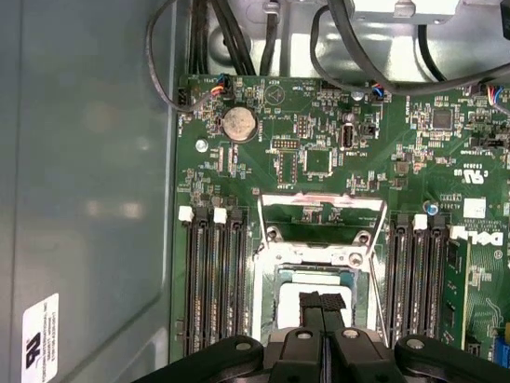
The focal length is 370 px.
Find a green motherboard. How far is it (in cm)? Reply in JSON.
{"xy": [443, 154], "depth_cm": 22.2}
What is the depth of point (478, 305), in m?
0.22
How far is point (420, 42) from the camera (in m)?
0.23
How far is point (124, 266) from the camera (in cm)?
17.7
